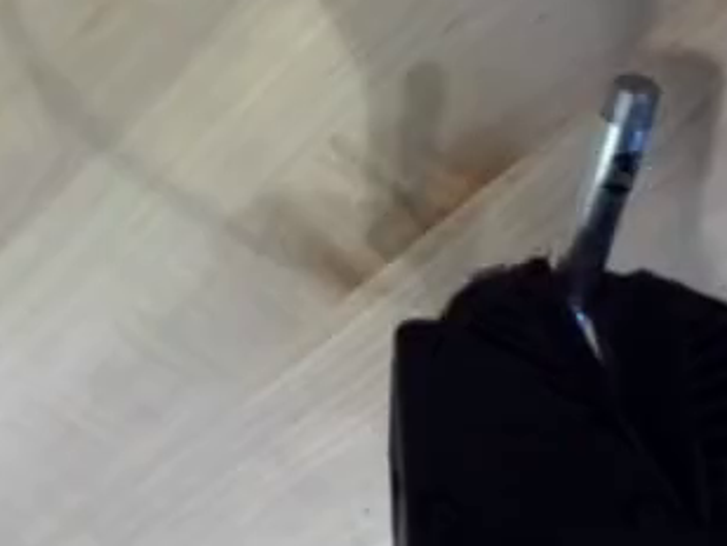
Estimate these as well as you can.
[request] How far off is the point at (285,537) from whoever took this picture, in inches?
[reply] The camera is 14.0 in from the point at (285,537).
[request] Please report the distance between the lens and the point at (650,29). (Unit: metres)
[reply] 0.251 m from the camera.
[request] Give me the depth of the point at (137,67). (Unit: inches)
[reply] 10.4 in.
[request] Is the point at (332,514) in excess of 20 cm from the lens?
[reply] Yes
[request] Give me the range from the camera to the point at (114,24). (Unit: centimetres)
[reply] Estimated at 25.7 cm.
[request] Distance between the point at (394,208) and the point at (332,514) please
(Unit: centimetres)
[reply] Just about 13.6 cm.
